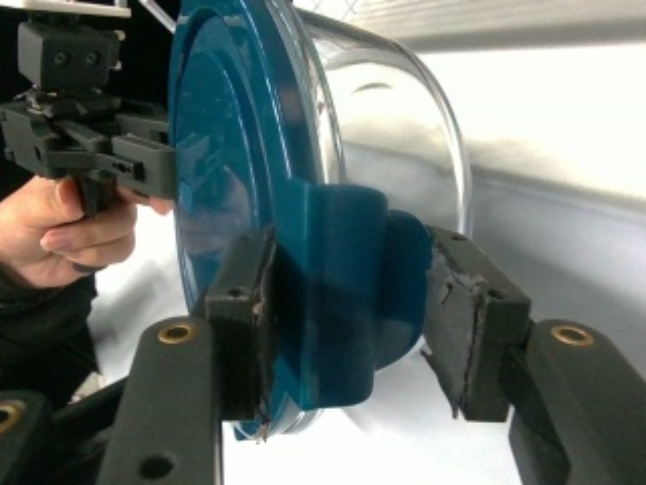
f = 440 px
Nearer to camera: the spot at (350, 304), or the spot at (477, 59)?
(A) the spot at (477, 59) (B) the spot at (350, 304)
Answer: (B) the spot at (350, 304)
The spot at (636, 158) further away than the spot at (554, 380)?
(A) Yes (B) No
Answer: (A) Yes
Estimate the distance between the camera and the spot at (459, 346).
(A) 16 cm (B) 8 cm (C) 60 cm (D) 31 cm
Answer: (B) 8 cm
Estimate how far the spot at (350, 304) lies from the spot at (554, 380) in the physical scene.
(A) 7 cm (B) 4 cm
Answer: (B) 4 cm
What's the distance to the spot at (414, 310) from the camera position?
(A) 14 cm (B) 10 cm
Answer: (B) 10 cm
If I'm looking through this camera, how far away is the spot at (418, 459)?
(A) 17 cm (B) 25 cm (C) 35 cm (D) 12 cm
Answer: (A) 17 cm
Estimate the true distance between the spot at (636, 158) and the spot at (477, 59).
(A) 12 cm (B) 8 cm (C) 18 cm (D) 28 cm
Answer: (A) 12 cm
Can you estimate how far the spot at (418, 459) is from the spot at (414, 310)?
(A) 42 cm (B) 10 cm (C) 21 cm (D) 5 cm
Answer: (B) 10 cm
